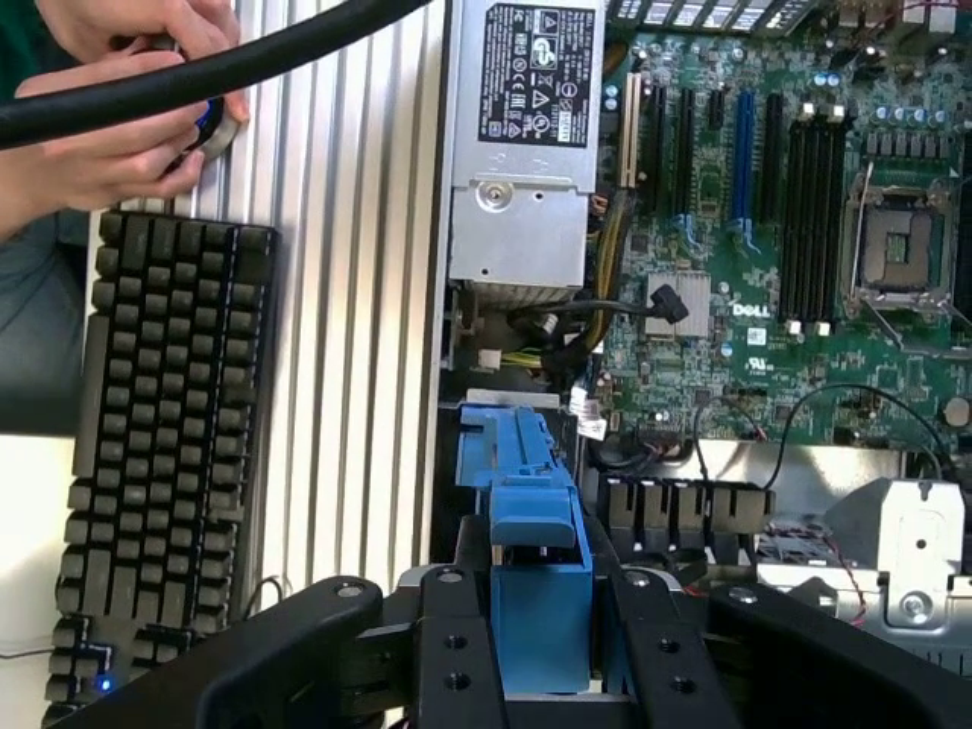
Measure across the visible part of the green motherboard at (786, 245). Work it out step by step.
Physical span ≈ 27.7 cm
Edge pixels: (783, 423), (791, 38)
Span in pixels = √((791 - 783)² + (423 - 38)²) = 385 px
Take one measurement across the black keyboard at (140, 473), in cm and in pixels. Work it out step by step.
Physical span ≈ 12.1 cm
Edge pixels: (74, 466), (244, 486)
Span in pixels = √((244 - 74)² + (486 - 466)²) = 171 px
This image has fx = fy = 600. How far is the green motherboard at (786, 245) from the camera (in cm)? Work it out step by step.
Depth = focal length × physical span / span in pixels = 600 × 27.7 / 385 = 43.2 cm
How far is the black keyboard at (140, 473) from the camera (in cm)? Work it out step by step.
Depth = focal length × physical span / span in pixels = 600 × 12.1 / 171 = 42.5 cm
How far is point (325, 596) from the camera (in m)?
0.100
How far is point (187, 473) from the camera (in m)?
0.415
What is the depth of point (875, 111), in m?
0.418
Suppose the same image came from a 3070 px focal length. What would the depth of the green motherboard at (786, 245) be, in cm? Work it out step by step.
Depth = focal length × physical span / span in pixels = 3070 × 27.7 / 385 = 220.9 cm
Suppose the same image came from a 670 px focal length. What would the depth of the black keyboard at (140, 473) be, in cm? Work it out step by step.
Depth = focal length × physical span / span in pixels = 670 × 12.1 / 171 = 47.4 cm
